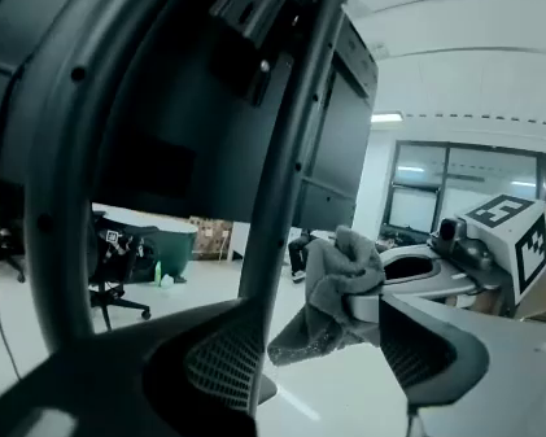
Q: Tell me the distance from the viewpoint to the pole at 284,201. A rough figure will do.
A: ~23 cm.
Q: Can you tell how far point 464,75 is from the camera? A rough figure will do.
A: ~122 cm.
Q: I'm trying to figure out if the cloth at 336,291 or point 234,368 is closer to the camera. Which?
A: Point 234,368.
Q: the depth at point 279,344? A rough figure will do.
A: ~14 cm.
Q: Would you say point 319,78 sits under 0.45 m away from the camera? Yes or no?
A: Yes.
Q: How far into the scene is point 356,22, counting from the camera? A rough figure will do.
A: ~108 cm.
